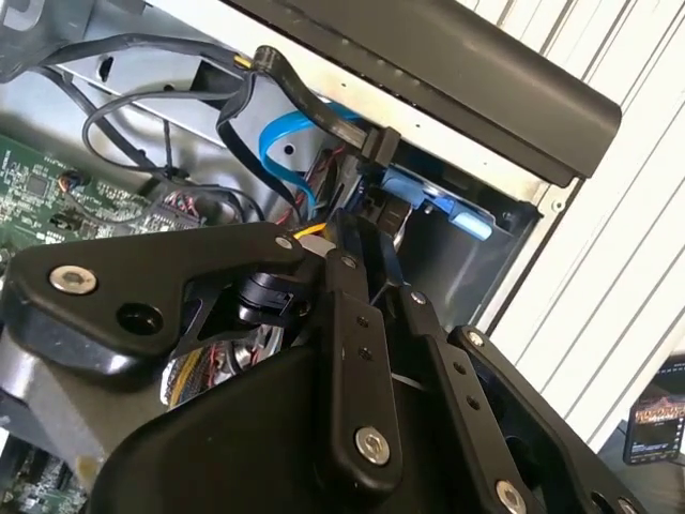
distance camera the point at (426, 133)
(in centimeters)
Somewhere near 14.5 centimeters.
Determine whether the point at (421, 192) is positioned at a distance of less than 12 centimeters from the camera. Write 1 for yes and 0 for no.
0
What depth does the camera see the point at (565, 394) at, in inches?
Estimated at 15.7 inches.
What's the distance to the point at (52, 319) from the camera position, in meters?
Roughly 0.060 meters from the viewpoint.
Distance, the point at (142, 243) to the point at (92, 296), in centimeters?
Estimated: 1.9 centimeters.
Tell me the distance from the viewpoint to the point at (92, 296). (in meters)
0.066 meters.
